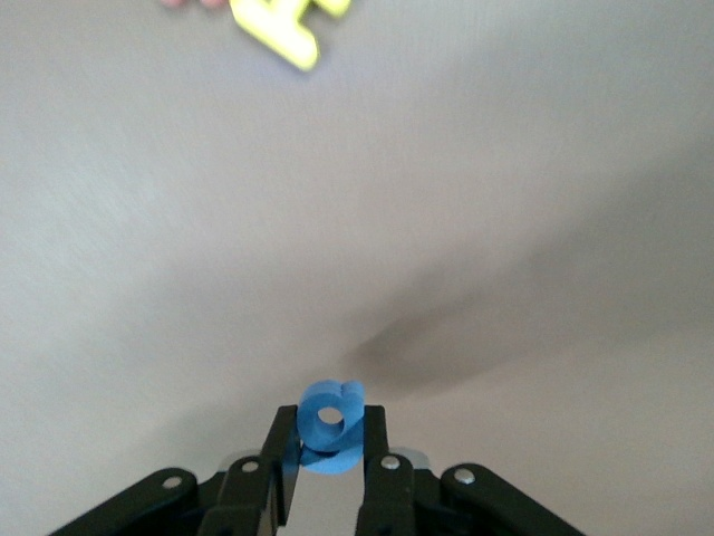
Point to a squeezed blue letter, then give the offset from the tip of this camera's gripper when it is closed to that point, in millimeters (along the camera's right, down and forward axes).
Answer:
(331,427), offset (1, -6, -17)

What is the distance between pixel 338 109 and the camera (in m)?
0.16

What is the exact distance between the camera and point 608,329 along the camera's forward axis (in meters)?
0.18

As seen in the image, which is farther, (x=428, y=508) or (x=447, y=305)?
(x=447, y=305)

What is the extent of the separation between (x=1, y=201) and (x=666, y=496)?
32.1cm

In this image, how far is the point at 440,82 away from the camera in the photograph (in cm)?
15.5

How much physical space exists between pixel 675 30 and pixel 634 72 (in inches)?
0.68

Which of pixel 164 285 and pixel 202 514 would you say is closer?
pixel 202 514

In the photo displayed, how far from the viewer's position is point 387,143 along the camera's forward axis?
0.16m

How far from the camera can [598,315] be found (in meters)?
0.18

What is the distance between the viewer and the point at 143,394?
197mm

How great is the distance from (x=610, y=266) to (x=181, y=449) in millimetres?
208

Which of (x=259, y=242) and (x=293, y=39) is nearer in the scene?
(x=293, y=39)

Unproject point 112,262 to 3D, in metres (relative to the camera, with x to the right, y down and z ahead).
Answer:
(-0.103, -0.003, 0.179)

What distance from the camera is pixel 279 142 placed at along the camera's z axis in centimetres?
16.3

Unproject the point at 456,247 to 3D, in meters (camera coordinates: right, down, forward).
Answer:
(0.039, -0.009, 0.173)

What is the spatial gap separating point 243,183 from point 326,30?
6.3cm

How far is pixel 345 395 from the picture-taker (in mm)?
140
